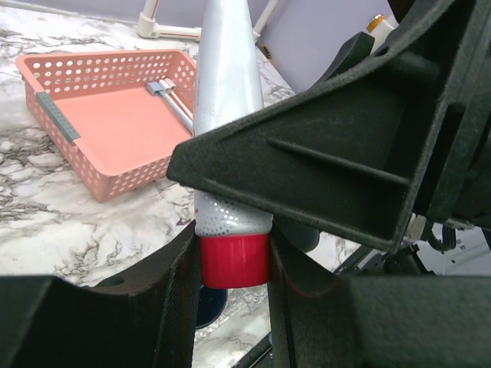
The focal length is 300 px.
From the wrist camera view, is the pink basket at column 116, row 132 on the gripper's left side? Reply YES or NO. YES
Can you tell me the distance from the gripper's fingers to the red cap at column 234, row 261? Reply in plain English. Distance from the claw tips to the red cap at column 234, row 261 is estimated at 3.5 centimetres.
How far ahead, along the approach direction, is the pink basket at column 116, row 132 from the gripper fingers? Reply in plain English. Only counting the approach direction, the pink basket at column 116, row 132 is forward of the fingertip plane by 30.9 centimetres.
I need the distance from the fingertips to the tube at column 232, row 229. Reply in plain English. From the fingertips, the distance to the tube at column 232, row 229 comes to 3.5 centimetres.
